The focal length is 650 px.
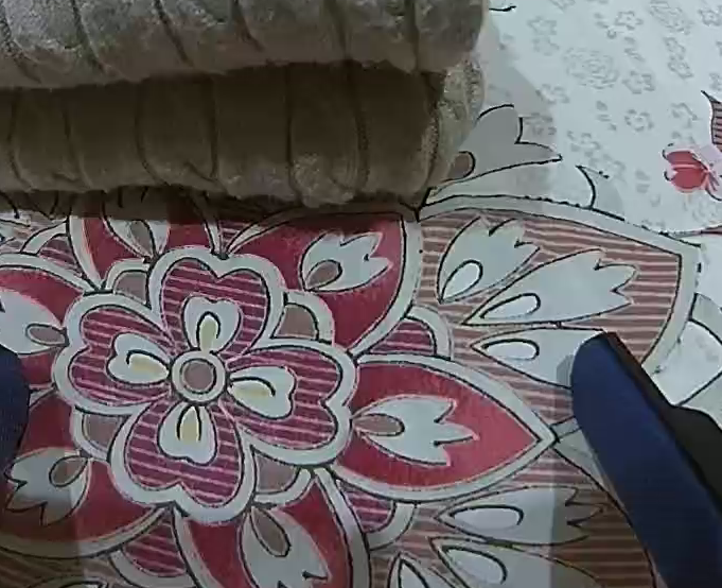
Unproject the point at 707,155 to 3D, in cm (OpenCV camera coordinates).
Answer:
(8.5, -3.0, 14.1)

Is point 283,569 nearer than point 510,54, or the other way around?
point 283,569

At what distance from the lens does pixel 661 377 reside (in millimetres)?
116

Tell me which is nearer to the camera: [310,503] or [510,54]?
[310,503]

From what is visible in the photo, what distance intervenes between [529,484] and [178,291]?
7.1 cm

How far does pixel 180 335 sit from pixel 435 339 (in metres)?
0.045

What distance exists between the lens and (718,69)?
15.7cm

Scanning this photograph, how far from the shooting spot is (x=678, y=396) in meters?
0.114

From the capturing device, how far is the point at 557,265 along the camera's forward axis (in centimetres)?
12.6

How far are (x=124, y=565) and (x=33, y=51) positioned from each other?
83 mm

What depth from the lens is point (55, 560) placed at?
0.093 meters

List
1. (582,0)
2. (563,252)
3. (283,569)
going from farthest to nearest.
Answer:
(582,0) > (563,252) > (283,569)

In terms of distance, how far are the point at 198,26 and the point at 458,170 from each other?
0.216ft

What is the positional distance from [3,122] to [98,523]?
7.5 centimetres

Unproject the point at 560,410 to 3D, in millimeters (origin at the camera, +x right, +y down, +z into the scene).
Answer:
(35, 22, 112)

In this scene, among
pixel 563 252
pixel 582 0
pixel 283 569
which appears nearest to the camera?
pixel 283 569

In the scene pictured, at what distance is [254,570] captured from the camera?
0.096 m

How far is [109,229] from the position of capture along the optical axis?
0.397 feet

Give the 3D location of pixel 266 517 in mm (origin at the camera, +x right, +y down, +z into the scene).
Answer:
(-14, 36, 101)

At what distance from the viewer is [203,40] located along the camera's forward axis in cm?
8.9

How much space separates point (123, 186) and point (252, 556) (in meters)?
0.072

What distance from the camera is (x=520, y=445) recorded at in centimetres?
10.9

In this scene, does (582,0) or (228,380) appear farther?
(582,0)
